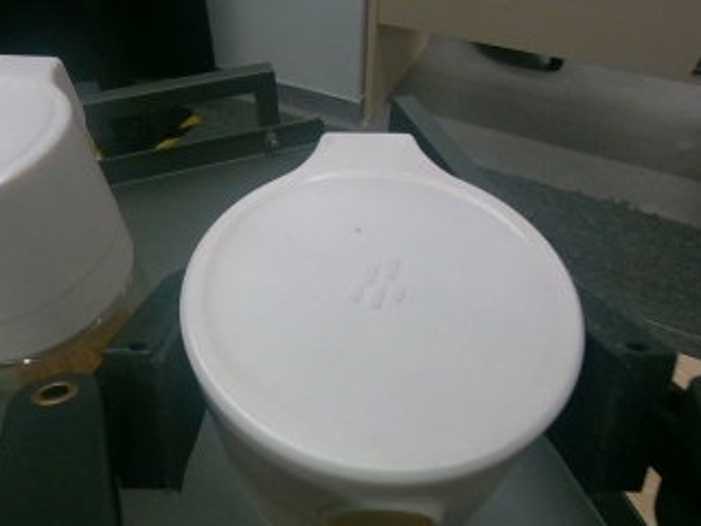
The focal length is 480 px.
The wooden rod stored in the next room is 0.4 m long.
1. Which object, pixel (458, 437) or pixel (697, 296), has more distance to the camera?
pixel (697, 296)
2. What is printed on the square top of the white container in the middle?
The top is round with a tab at the back, not square, and it has a few small raised marks rather than clear print.
3. Need to know if pixel (277, 237) is further from the camera than pixel (93, 49). Answer yes or no.
No.
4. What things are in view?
Two white containers, dark gripper fingers, a grey surface, a dark metal frame, a wall and the floor
5. how far between pixel (268, 334) and the lid at (382, 296)
[cm] Number only.
1.8
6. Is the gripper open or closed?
Open, around a white container
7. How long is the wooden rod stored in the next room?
The wooden rod is 0.4 m long.
